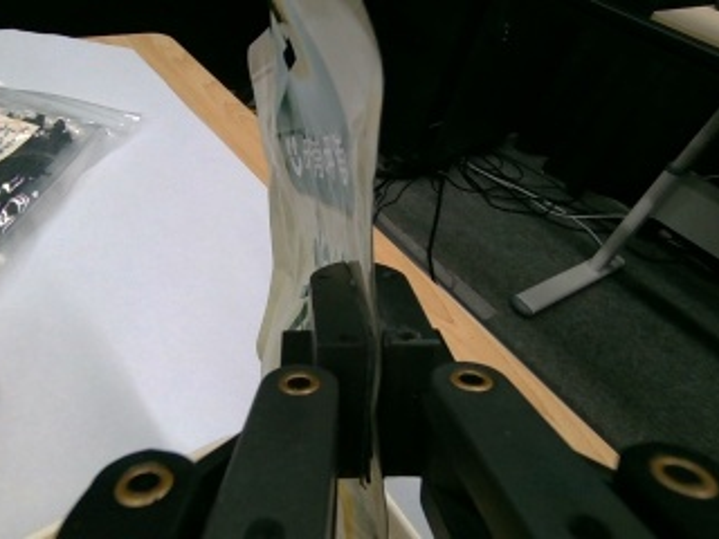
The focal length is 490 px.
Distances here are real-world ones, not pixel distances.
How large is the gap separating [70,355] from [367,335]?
241 mm

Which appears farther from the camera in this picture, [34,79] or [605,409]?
[605,409]

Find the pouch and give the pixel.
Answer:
(313, 158)

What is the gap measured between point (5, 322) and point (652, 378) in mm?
1498

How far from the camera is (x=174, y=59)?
1.836 ft

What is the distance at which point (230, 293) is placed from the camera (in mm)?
319

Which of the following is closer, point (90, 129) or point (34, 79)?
point (90, 129)

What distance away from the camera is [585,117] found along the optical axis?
181.3cm

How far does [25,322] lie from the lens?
263 mm

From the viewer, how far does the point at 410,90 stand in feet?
4.96

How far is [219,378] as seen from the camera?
0.896ft

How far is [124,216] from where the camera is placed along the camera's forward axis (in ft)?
1.12

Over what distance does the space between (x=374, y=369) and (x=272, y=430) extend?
24mm

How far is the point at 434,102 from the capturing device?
1.50 metres

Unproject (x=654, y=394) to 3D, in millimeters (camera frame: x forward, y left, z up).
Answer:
(1331, -755, -322)

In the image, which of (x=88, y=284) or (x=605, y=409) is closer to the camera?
(x=88, y=284)

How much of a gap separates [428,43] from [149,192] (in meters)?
1.24

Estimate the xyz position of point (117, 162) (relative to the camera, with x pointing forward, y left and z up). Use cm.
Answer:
(38.2, 19.8, 8.8)
